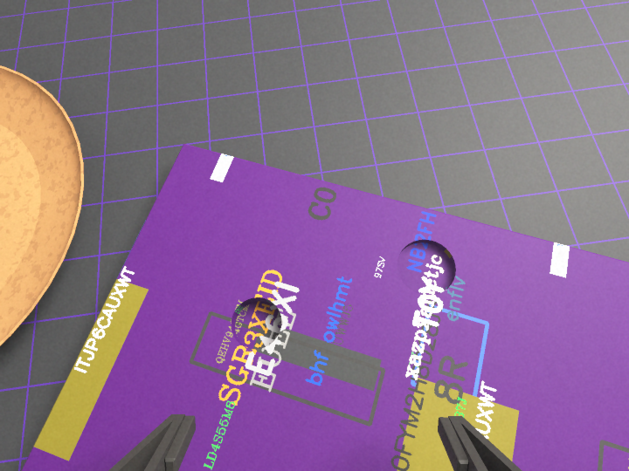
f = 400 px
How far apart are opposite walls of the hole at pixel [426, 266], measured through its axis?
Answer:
1.9 cm
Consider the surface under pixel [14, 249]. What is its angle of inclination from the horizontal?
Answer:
0 degrees
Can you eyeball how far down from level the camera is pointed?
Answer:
70 degrees
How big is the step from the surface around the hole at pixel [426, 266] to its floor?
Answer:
0.3 cm
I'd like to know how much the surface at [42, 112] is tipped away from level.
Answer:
22 degrees
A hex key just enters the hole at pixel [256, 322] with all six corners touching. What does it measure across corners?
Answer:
1.6 cm
